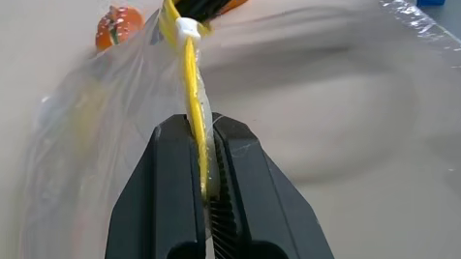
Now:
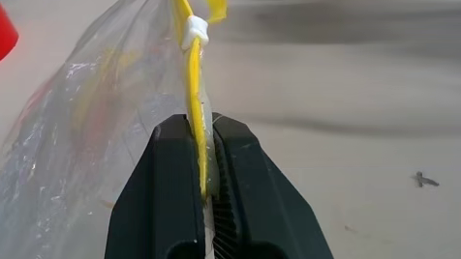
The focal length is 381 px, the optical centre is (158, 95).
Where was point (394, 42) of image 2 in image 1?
hidden
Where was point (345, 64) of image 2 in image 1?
hidden
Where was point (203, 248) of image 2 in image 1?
on the gripper
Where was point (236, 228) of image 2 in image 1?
on the gripper
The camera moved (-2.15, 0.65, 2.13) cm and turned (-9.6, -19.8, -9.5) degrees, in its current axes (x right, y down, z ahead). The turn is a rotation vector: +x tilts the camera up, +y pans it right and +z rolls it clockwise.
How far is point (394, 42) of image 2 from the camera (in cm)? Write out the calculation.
Match in image 1: hidden, so can't triangulate
Depth by eye: about 21.4 cm
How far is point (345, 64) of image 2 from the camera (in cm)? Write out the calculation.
Match in image 1: hidden, so can't triangulate
Depth by eye: about 21.3 cm
